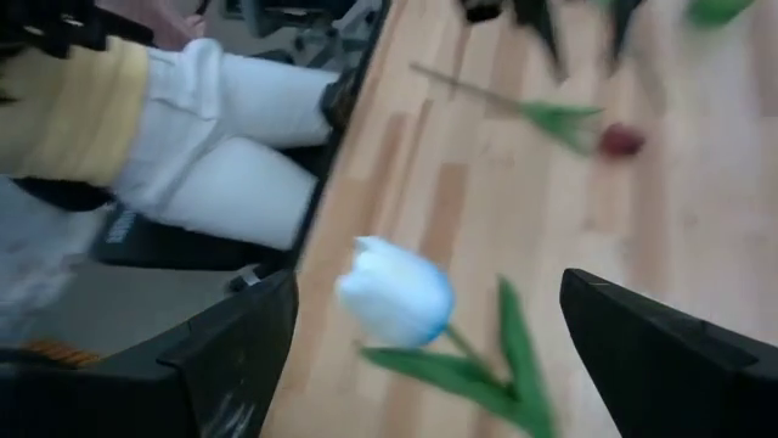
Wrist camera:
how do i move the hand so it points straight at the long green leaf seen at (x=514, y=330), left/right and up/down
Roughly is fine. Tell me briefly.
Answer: 4 inches right and 8 inches down.
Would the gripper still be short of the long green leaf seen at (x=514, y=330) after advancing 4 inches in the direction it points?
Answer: yes
